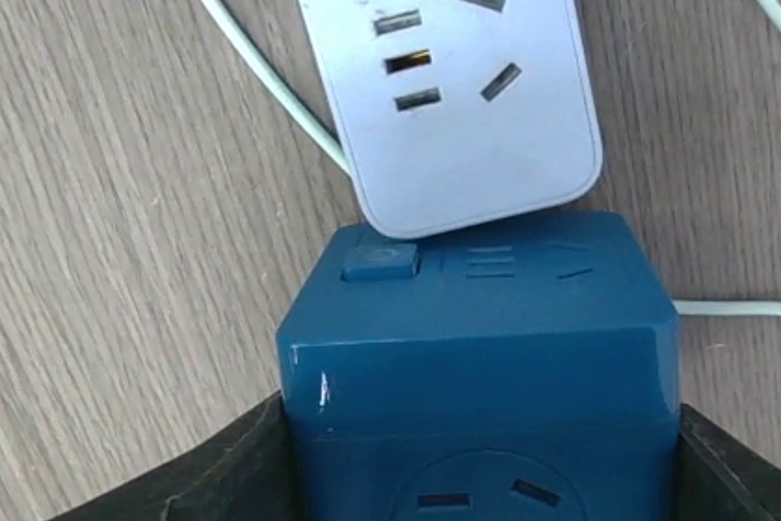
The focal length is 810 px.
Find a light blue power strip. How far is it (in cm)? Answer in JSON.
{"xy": [428, 36], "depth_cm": 13.2}
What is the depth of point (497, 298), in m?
0.126
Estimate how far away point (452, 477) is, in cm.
11.9
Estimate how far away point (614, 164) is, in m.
0.168
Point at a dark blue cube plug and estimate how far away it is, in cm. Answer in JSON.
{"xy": [478, 427], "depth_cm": 11.7}
